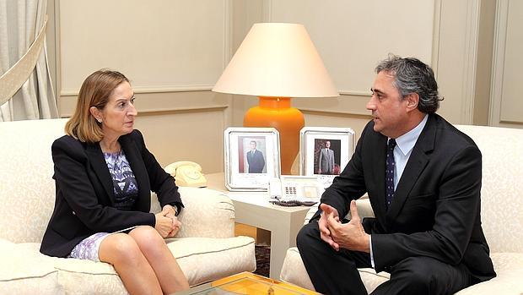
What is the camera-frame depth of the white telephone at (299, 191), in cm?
325.0
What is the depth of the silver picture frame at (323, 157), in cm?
347.7
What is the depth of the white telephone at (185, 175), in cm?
341.8
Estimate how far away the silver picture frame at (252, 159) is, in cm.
345.9
